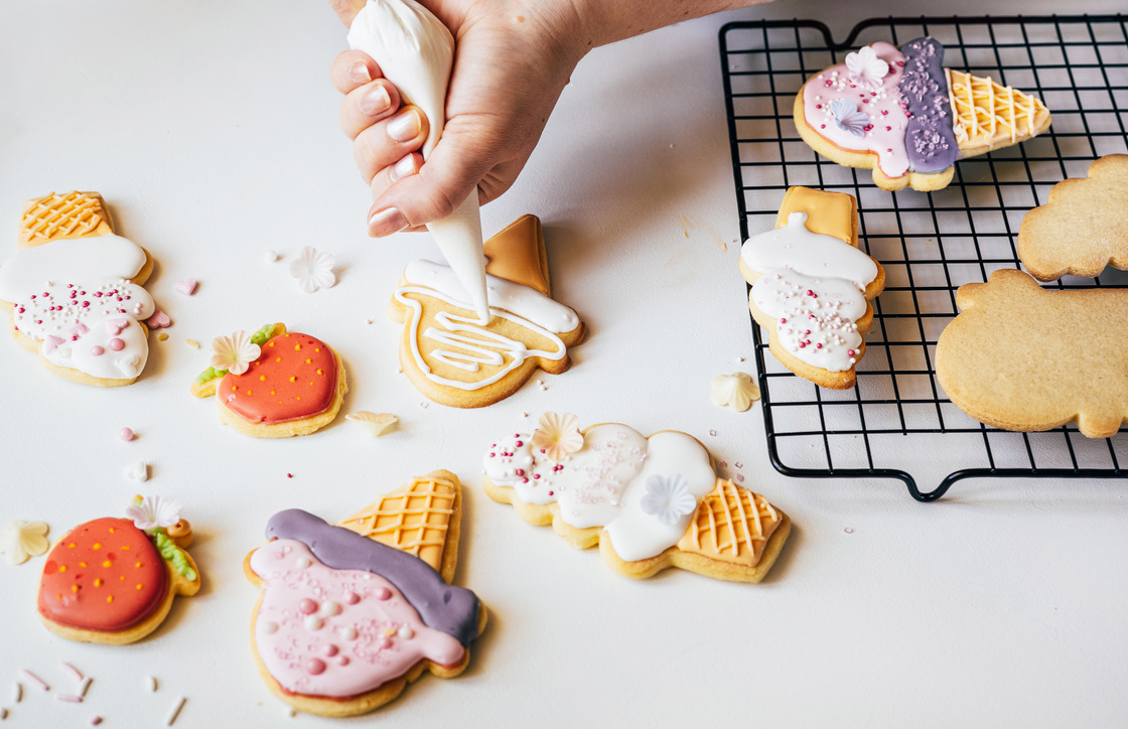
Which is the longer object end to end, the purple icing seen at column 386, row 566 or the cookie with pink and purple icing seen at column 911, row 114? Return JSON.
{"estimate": "cookie with pink and purple icing"}
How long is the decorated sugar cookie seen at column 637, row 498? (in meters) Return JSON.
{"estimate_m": 0.099}
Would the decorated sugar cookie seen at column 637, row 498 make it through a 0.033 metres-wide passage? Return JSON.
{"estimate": false}
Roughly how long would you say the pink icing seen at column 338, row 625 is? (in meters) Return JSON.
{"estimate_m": 0.067}
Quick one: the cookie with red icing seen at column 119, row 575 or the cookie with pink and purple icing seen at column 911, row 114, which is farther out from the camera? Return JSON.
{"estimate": "cookie with pink and purple icing"}
